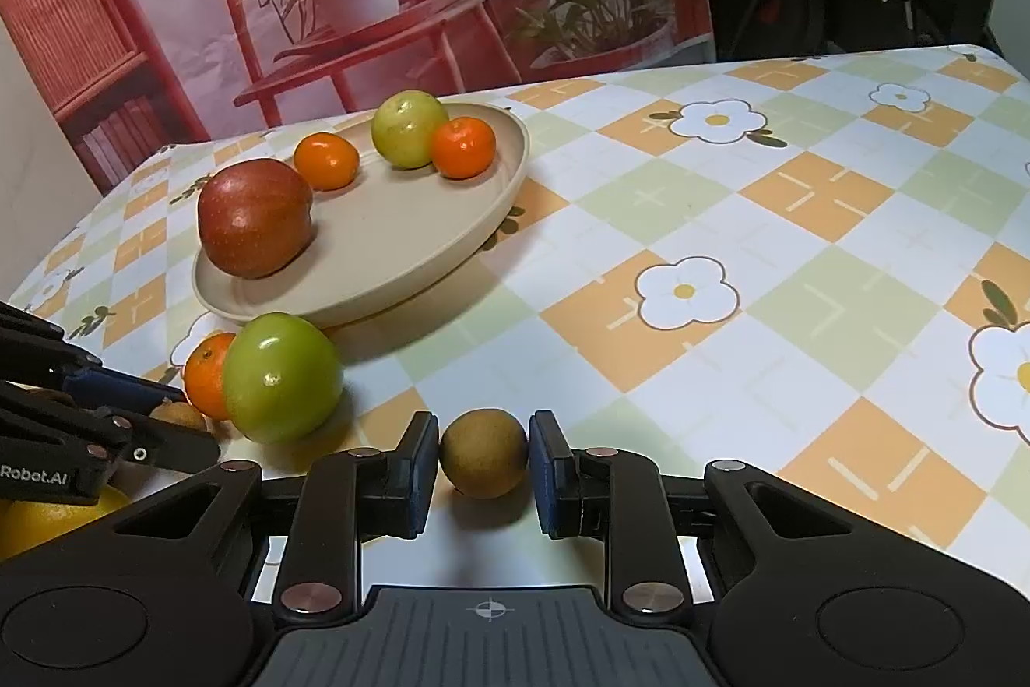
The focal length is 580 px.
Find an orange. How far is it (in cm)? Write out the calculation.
Pixel: (464, 146)
Edge pixels: (431, 148), (495, 148)
Apparent size = 495 − 431 = 64 px
Physical size ≈ 3.6 cm
Depth = focal length × physical size / apparent size = 580 × 3.6 / 64 = 32.6 cm
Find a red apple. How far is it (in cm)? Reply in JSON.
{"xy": [257, 206], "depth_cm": 28.1}
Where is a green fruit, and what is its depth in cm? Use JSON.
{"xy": [282, 371], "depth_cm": 19.2}
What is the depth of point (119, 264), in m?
0.412
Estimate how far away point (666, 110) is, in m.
0.329
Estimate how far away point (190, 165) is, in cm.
54.1
